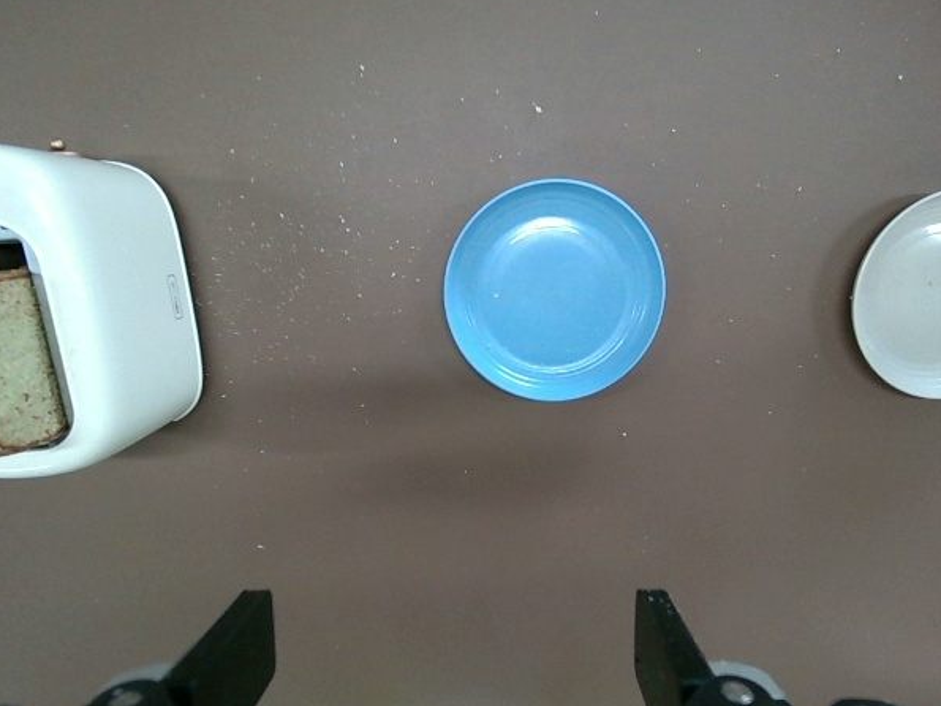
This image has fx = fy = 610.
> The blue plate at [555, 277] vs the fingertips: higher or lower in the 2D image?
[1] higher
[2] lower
1
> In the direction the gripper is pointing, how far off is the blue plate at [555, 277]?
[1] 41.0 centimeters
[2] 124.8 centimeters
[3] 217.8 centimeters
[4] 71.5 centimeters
1
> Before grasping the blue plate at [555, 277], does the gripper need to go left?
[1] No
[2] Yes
1
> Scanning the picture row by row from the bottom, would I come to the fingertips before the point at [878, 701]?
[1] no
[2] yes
1
